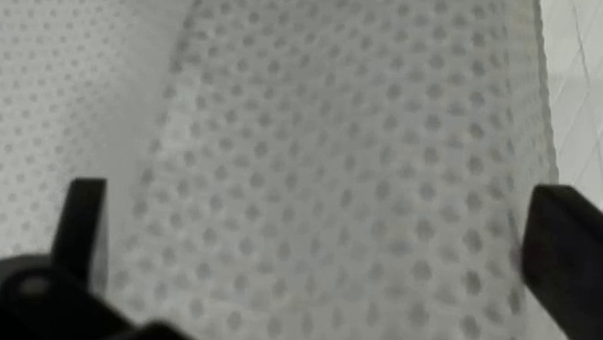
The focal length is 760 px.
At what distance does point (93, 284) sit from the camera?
0.125 meters

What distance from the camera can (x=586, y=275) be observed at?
0.147 m

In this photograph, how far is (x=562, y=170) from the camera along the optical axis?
3.023 feet

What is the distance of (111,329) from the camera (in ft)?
0.330

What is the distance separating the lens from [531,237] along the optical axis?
169mm
